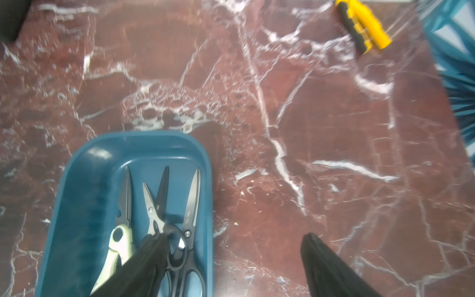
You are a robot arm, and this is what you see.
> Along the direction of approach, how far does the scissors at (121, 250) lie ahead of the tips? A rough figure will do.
3 inches
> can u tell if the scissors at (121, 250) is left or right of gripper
left
